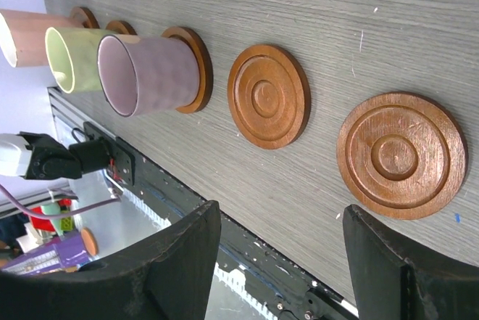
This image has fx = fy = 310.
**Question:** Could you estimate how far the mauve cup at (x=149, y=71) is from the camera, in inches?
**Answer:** 13.1 inches

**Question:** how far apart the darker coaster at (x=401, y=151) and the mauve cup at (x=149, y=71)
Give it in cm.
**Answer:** 26.7 centimetres

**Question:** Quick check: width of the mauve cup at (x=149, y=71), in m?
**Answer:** 0.116 metres

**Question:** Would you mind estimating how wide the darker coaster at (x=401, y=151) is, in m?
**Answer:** 0.107 metres

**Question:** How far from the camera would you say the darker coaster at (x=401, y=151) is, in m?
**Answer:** 0.260 metres

